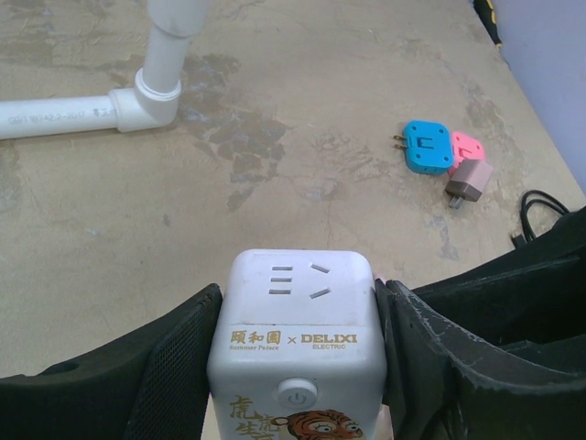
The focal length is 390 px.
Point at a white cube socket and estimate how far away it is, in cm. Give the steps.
Location: (297, 368)
Edges: (212, 345), (384, 345)
Size in pixels = 384 - 212 = 172 px
Actual size ≈ 5.3 cm
Depth = focal length * actual size / size in pixels = 390 * 5.3 / 172 = 12.0 cm
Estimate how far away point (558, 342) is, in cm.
13.0
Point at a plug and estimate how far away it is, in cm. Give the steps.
Location: (466, 185)
Edges: (452, 207), (482, 160)
Size in pixels = sqrt((482 - 452)^2 + (207 - 160)^2) = 56 px
Actual size ≈ 6.2 cm
Depth = focal length * actual size / size in pixels = 390 * 6.2 / 56 = 43.2 cm
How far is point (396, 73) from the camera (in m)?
0.527
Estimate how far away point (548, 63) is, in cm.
68.6
